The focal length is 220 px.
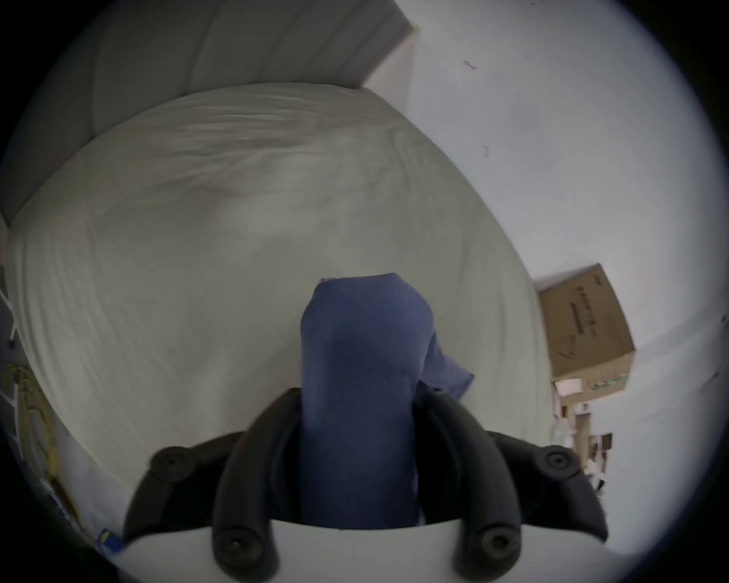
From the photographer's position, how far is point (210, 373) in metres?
0.106

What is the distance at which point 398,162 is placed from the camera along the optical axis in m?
0.392

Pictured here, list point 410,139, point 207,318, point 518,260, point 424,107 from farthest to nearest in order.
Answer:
point 518,260 > point 424,107 > point 410,139 > point 207,318

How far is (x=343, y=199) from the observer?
23.9cm

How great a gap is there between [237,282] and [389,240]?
184 millimetres

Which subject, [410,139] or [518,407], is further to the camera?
[410,139]

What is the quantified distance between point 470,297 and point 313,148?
34.3 cm

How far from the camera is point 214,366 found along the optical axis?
4.31 inches

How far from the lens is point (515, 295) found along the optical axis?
603mm

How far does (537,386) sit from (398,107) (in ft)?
3.955

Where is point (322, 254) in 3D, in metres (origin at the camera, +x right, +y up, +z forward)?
(-0.038, 0.035, 0.193)

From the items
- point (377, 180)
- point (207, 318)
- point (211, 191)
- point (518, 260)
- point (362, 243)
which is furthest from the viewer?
point (518, 260)

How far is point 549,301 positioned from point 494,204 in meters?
0.733

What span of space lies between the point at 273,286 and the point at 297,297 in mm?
21

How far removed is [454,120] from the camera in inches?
26.73

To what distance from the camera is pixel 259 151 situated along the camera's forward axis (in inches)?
7.45

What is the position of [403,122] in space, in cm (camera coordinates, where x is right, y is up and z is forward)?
(13.6, 60.9, 60.9)

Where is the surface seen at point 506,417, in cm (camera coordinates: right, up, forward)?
(27.2, -24.1, 31.1)

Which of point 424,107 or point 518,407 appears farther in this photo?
point 424,107

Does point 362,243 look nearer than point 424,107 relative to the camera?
Yes

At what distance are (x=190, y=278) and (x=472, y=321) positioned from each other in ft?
1.203

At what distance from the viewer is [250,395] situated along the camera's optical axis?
116 millimetres

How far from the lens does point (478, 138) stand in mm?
692
